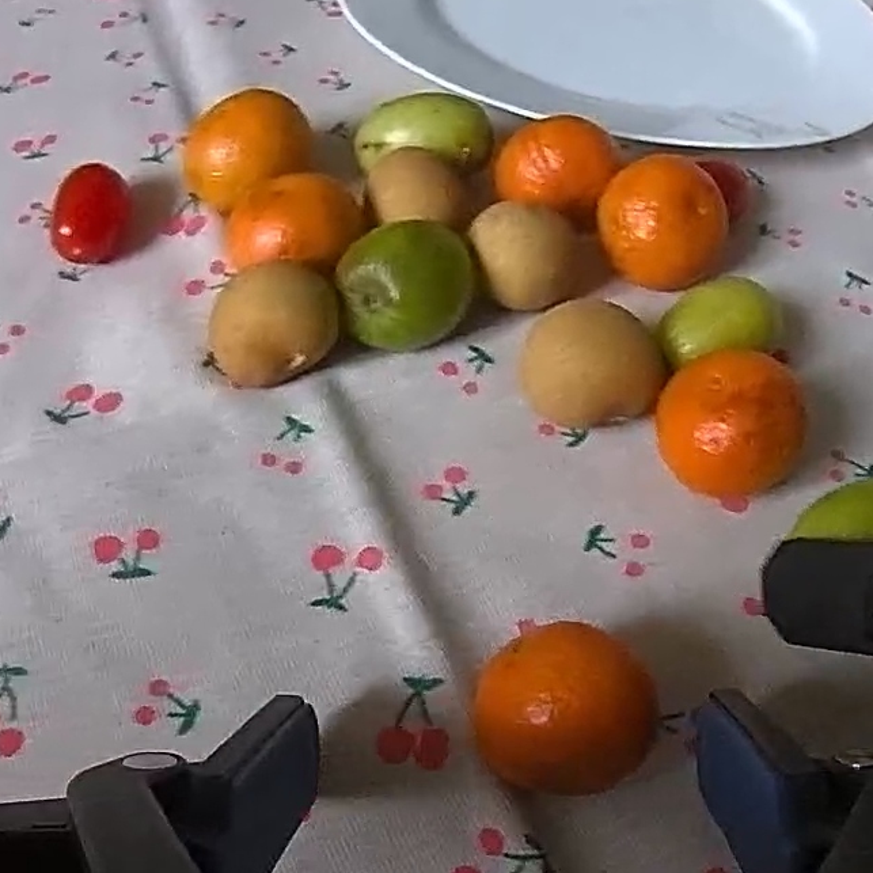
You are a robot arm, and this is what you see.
In a left-right mirrored copy of the photo, which side of the green fruit seen at (405, 281) is the small orange fruit seen at (564, 710) on, left or right?
left
In a horizontally flipped copy of this photo, is the green fruit seen at (405, 281) to the left or right of the small orange fruit seen at (564, 710)?
right
Sweeping your gaze down the frame from its upper edge, which would you notice first, the green fruit seen at (405, 281) or the small orange fruit seen at (564, 710)?
the green fruit
